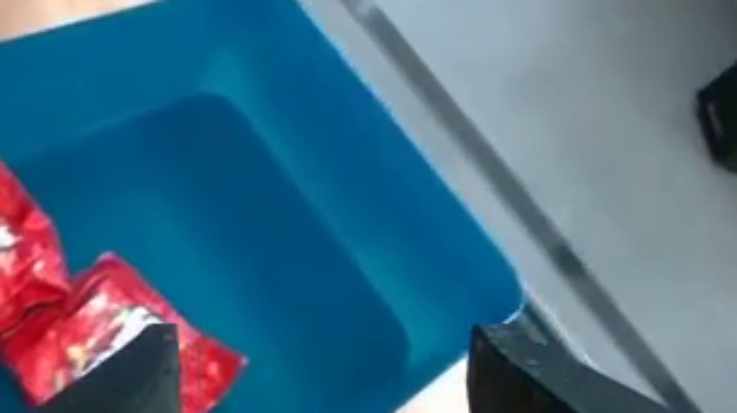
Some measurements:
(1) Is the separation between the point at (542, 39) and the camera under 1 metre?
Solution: No
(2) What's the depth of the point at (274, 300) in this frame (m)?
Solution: 0.344 metres
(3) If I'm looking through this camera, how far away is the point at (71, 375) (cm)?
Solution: 26.8 centimetres
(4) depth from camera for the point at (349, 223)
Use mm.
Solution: 374 millimetres
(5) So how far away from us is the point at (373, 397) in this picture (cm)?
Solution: 33.7 centimetres
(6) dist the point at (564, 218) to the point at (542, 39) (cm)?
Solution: 56.4 centimetres
